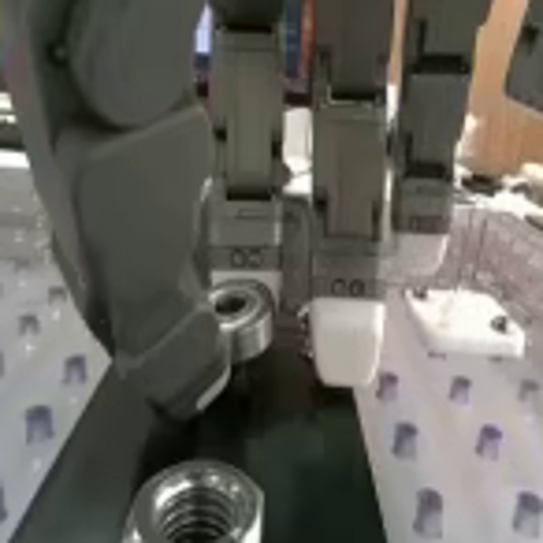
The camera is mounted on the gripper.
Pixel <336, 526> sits 10.0 cm from the camera.
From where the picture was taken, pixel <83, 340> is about 17.8 cm away.
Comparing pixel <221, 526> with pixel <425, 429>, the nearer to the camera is pixel <221, 526>.
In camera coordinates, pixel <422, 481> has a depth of 12.3 cm.
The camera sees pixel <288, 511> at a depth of 10.3 cm.
